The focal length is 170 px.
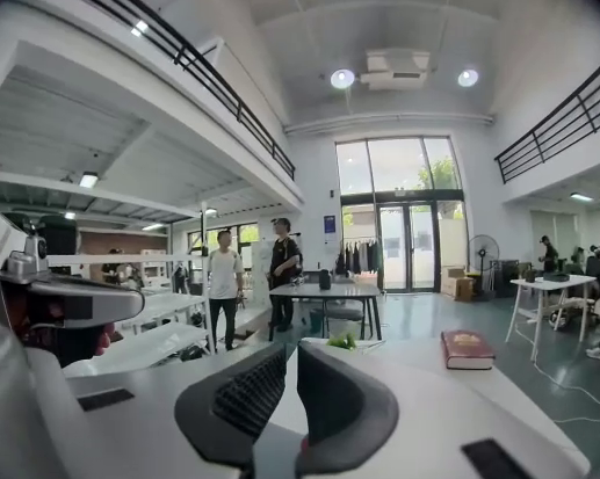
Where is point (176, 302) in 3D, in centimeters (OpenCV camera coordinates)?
(-114.1, 56.7, 134.8)

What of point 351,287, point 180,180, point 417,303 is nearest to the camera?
point 351,287

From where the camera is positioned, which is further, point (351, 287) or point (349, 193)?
point (349, 193)

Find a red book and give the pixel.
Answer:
(467,348)

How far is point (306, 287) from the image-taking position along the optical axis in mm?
2076

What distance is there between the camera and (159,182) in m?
2.557

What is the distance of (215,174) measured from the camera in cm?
276.2

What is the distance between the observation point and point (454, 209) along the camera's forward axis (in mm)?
3888

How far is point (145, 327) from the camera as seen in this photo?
1869 millimetres

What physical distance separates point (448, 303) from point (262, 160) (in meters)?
4.607

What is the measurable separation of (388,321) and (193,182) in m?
4.257

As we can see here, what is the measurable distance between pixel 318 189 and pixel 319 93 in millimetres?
2814

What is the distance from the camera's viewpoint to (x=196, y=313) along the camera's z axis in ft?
10.717

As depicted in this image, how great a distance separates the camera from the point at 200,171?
256.2 cm

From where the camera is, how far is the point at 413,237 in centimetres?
419.2

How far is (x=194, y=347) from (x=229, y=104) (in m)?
3.441

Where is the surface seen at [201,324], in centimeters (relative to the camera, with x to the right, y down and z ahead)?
(-209.2, 177.6, 314.0)

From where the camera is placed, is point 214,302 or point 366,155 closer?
point 214,302
